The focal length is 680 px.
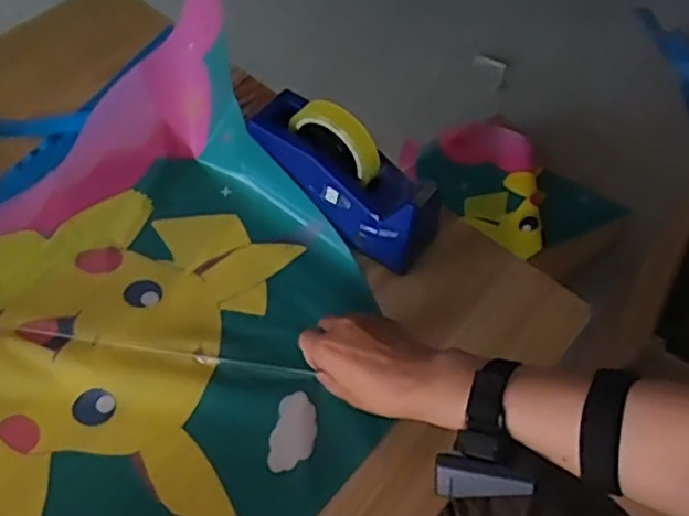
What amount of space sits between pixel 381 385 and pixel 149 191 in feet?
1.198

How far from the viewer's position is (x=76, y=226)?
70.8 cm

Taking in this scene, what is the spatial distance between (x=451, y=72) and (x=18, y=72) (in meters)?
1.190

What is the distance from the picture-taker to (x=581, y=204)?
4.534 ft

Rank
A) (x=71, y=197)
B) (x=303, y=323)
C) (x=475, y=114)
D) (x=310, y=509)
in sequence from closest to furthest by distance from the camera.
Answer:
(x=310, y=509) → (x=303, y=323) → (x=71, y=197) → (x=475, y=114)

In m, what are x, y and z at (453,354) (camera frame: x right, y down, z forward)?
(0.084, 0.074, 0.526)

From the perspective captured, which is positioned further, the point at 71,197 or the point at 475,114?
the point at 475,114

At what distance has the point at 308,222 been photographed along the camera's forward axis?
71.0 cm

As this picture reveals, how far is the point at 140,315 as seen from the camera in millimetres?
664

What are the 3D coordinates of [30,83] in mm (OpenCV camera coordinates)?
(-385, -215, 837)

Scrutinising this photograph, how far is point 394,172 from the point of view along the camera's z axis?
681mm

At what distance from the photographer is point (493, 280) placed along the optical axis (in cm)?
69.9

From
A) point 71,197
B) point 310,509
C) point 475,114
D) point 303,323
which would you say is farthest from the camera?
point 475,114

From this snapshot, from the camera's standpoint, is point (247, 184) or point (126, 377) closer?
point (126, 377)

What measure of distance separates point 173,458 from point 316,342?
0.538ft

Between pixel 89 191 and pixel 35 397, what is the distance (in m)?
0.230

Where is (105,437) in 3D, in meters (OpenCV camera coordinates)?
(-0.210, 0.157, 0.598)

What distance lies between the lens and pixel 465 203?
1352mm

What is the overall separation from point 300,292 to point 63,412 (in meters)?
0.242

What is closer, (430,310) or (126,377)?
(126,377)

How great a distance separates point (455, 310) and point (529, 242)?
26.12 inches

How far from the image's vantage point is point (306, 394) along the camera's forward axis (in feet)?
2.047

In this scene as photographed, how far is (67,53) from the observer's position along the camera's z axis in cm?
84.5
